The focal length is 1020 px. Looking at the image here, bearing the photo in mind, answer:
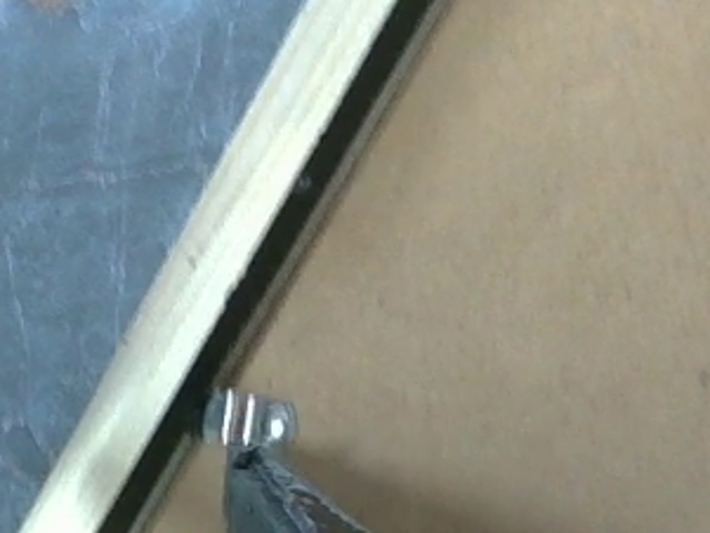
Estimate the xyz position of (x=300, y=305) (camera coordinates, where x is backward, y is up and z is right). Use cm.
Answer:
(-16.0, -0.6, -0.9)

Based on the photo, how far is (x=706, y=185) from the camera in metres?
0.141

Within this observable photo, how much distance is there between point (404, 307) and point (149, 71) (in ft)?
0.258

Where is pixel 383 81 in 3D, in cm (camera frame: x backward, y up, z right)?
(-15.7, 2.7, 0.3)

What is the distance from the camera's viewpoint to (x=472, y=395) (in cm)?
14.7

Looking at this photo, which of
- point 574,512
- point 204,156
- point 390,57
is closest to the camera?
point 574,512

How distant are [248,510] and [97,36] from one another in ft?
0.401

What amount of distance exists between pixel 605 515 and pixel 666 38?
0.061m

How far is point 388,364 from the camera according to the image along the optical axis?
0.153m

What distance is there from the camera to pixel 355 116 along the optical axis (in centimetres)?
15.7

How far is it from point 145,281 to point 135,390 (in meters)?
0.035

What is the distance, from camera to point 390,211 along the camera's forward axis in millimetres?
158

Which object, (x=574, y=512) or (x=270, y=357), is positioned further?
(x=270, y=357)

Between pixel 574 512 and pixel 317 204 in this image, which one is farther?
pixel 317 204

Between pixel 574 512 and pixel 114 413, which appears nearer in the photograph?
pixel 574 512

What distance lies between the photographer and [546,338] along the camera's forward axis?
14.5 cm

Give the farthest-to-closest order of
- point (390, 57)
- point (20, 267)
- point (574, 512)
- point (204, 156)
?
1. point (20, 267)
2. point (204, 156)
3. point (390, 57)
4. point (574, 512)

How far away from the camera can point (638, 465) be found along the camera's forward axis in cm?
13.6

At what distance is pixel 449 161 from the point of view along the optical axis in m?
0.155

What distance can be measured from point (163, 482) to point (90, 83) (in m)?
0.090

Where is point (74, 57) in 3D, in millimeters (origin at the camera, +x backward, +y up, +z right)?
(-213, 45, -59)

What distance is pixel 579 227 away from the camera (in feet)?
0.482

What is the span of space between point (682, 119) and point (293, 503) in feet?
0.231
